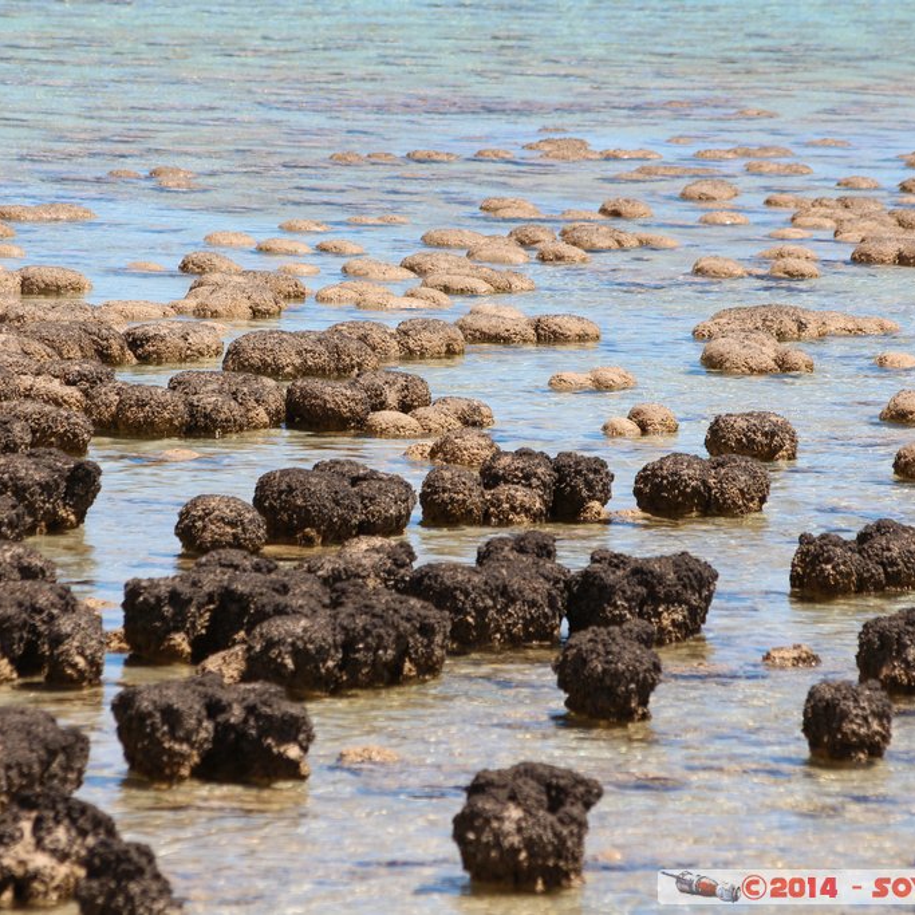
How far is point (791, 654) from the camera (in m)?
10.211
